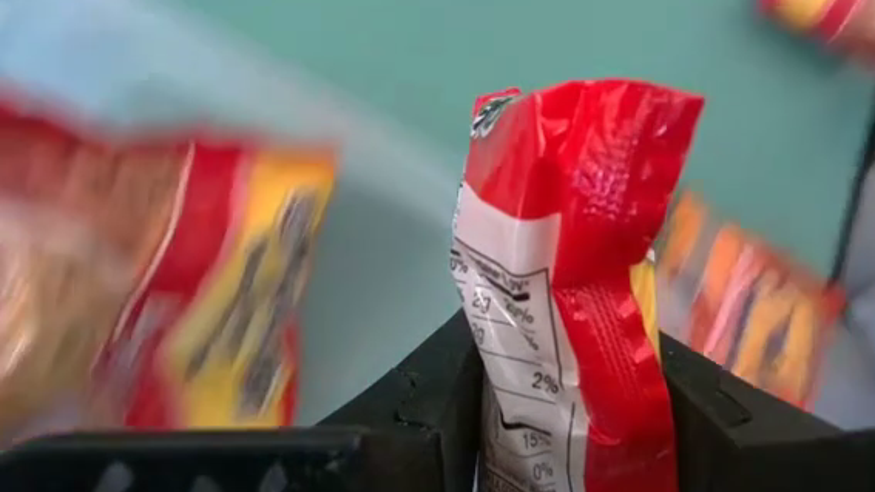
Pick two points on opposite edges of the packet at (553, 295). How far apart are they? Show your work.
Real size: about 2.9 cm
Edge pixels: (459, 290), (655, 302)
Apparent size = sqrt((655 - 459)^2 + (302 - 290)^2) = 196 px
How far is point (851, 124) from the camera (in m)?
0.352
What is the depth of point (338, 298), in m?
0.219
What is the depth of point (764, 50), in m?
0.319
